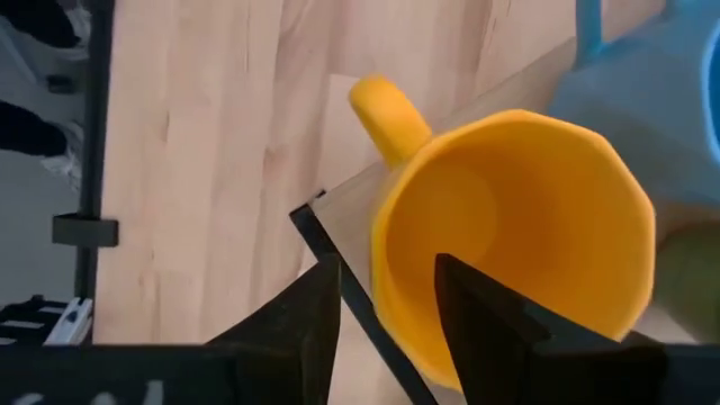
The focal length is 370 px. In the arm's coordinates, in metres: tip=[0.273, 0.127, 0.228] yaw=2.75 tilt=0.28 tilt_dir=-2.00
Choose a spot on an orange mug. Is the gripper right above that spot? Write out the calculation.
Orange mug: at (518, 235)
Going straight down, the gripper lands at: (374, 222)
Gap right in the picture ~ 0.058 m
Gap up in the picture ~ 0.002 m
Picture right, in the arm's axes = (cos(yaw), sin(yaw)) = (cos(2.75), sin(2.75)) = (-0.924, 0.382)
Picture up, in the arm's axes = (-sin(yaw), cos(yaw)) = (-0.382, -0.924)
Move = gap right * picture right + gap up * picture up = 0.058 * (-0.924, 0.382) + 0.002 * (-0.382, -0.924) = (-0.054, 0.020) m
Goal = tip + move = (0.273, 0.127) + (-0.054, 0.020) = (0.219, 0.147) m
Length of the move = sqrt((-0.054)**2 + 0.020**2) = 0.058 m
Lined up (within 0.02 m)? 0.058 >= 0.02, so no
